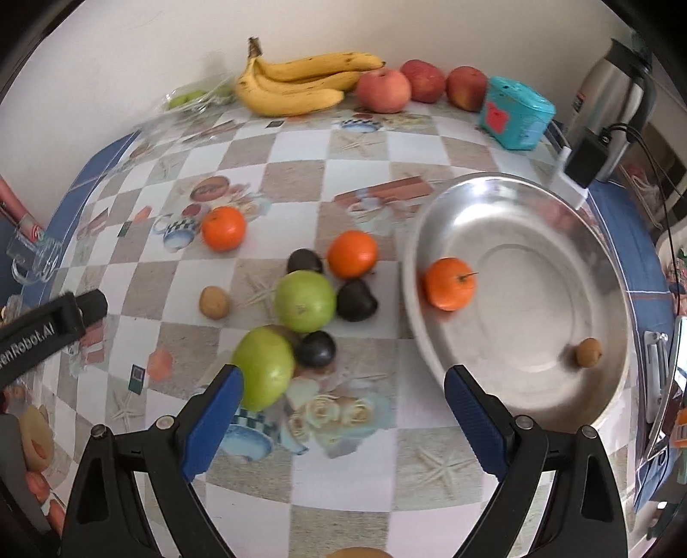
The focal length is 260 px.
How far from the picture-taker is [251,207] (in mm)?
233

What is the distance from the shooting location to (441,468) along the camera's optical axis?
13.9 centimetres

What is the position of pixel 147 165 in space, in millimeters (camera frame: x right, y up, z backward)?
(-305, 205, -292)

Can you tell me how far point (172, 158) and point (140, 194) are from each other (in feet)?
0.237

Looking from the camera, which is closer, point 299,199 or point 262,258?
point 262,258

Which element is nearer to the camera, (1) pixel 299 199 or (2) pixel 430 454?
(2) pixel 430 454

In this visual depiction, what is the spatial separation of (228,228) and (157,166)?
0.247 meters

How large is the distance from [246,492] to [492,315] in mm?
223

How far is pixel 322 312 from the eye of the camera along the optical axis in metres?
0.150

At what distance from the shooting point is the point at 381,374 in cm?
16.8

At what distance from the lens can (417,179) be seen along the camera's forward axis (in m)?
0.235

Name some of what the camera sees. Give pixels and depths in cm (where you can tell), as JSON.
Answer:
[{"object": "small brown fruit", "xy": [588, 352]}, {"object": "steel bowl", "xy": [537, 241], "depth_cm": 20.1}, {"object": "steel kettle", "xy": [610, 86]}, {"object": "teal box", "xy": [515, 112], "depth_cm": 20.7}]

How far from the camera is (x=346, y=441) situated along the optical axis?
0.498ft

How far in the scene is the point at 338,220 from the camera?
220mm

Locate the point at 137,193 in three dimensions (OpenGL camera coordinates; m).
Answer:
(-0.290, 0.145, -0.268)

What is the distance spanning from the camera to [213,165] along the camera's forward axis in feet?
0.877

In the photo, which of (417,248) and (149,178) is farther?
(149,178)

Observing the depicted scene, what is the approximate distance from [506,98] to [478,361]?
30.4 centimetres
